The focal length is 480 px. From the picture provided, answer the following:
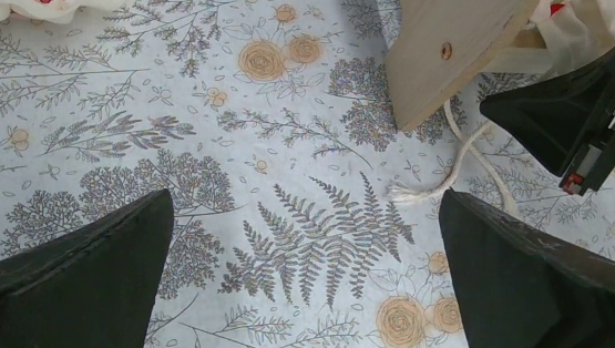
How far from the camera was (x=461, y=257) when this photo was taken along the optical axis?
130 millimetres

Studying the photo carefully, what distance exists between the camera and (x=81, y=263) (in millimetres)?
93

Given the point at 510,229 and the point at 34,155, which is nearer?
the point at 510,229

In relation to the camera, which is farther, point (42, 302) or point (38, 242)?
point (38, 242)

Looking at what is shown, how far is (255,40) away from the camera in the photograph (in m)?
0.406

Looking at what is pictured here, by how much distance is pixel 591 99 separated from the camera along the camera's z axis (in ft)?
0.930

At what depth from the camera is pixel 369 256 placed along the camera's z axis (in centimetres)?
37.4

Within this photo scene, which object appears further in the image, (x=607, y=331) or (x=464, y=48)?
(x=464, y=48)

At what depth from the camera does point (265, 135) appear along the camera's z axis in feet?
1.257

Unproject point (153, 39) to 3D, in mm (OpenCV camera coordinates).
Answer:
(-127, -111, 385)

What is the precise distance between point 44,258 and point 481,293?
0.095 m

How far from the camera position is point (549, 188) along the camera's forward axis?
1.416 ft

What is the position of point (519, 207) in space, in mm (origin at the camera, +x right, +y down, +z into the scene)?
(186, 30, 418)

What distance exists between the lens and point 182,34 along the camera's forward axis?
0.392m

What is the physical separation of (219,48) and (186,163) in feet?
0.346

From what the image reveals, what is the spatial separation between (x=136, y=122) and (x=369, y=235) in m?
0.200

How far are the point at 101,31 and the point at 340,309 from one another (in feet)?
0.942

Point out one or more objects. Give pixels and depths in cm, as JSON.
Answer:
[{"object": "mat", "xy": [307, 237], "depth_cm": 36.7}]
